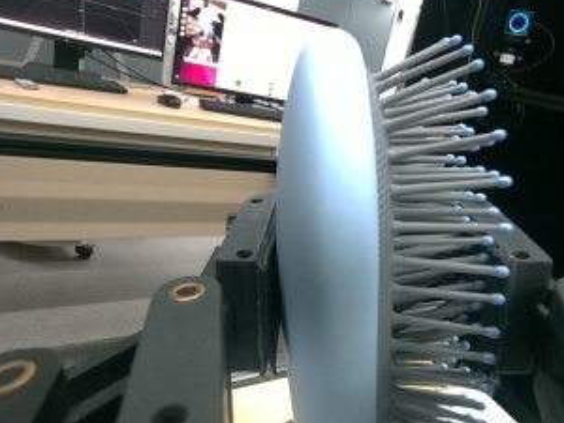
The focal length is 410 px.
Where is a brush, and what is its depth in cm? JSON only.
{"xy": [386, 292], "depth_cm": 7.5}
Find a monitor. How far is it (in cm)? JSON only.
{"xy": [91, 10], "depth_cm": 134.8}
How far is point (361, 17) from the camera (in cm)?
452.8
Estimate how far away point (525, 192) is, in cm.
126.8
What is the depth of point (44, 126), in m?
1.029
